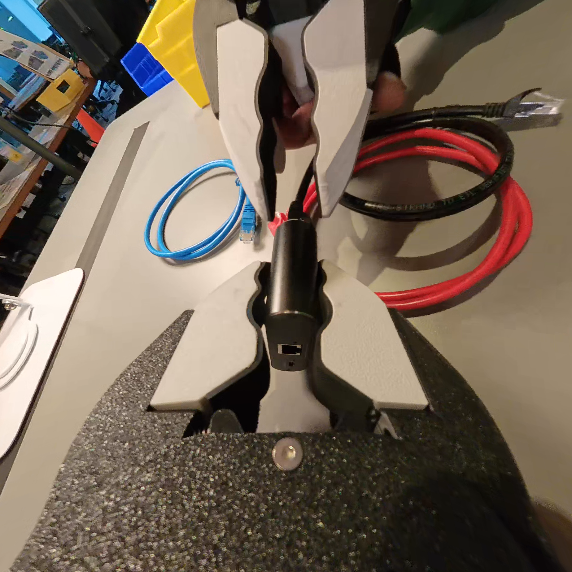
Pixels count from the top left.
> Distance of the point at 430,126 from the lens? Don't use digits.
eighteen centimetres
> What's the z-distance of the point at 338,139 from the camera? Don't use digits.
eleven centimetres
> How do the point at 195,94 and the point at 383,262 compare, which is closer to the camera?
the point at 383,262
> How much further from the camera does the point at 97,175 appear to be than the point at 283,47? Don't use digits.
thirty-seven centimetres
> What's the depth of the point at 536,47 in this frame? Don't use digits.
eighteen centimetres
